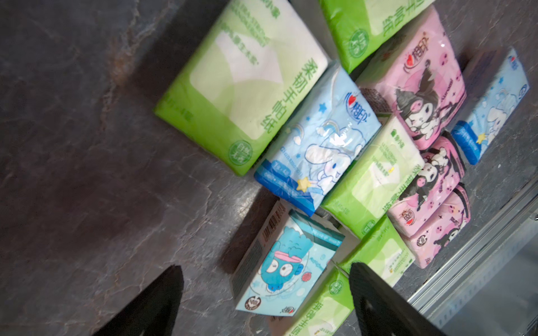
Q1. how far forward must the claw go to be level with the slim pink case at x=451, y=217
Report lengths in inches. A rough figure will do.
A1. 3 inches

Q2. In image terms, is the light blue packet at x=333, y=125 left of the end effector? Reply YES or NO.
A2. NO

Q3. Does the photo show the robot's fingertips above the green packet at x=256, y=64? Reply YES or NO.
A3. NO

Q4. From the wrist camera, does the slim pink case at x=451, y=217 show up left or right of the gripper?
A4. Right

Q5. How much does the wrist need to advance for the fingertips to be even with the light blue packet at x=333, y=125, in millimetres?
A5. 42 millimetres

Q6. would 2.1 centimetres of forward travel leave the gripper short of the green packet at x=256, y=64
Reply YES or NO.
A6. YES

